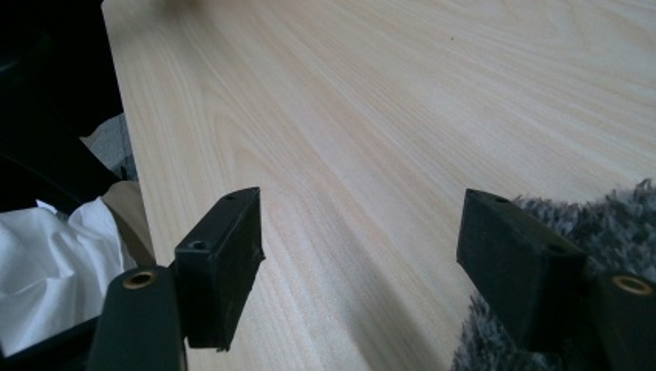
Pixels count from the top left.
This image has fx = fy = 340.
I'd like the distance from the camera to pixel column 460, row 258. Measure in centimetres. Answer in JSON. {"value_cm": 10}
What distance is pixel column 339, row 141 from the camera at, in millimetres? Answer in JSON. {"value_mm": 178}
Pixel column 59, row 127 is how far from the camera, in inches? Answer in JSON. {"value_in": 16}
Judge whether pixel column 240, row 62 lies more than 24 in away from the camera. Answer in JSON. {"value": false}
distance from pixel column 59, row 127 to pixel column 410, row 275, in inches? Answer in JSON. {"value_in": 18}
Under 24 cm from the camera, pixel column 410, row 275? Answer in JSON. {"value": true}
